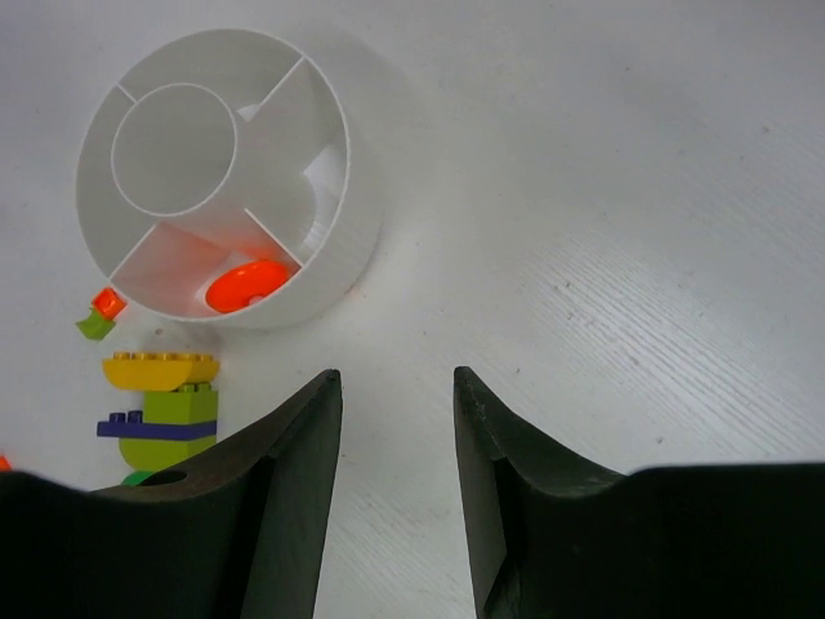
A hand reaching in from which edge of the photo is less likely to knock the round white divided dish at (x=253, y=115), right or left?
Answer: right
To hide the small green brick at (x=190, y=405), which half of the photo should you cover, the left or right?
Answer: left
